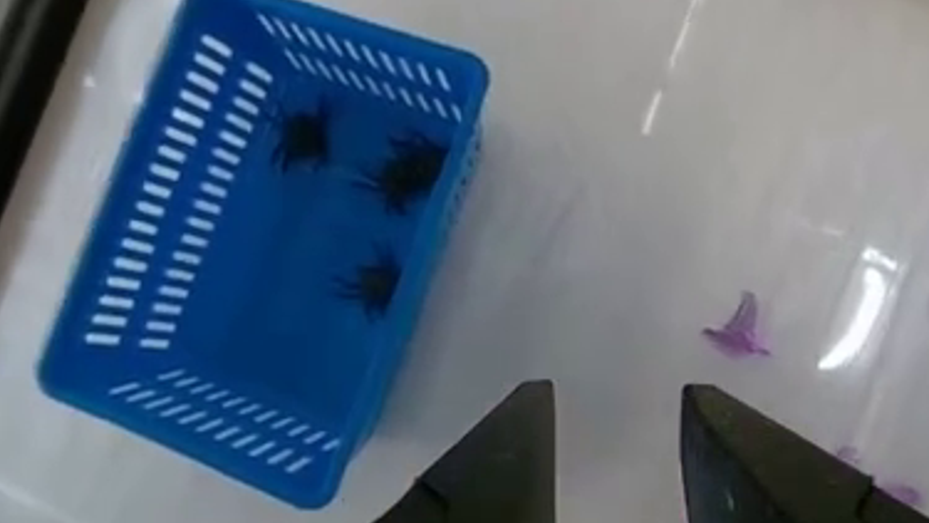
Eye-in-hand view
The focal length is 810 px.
Question: Before I do anything, I need to know how wide the blue basket at pixel (172, 296) is. In mm, please. Digits only.
Answer: 115

Question: What distance separates the loose purple trinket at pixel (741, 328) from the camera (mm)? Digits only.
Answer: 289

Question: Depth to the blue basket at pixel (172, 296), please. In mm, please. Digits only.
Answer: 306

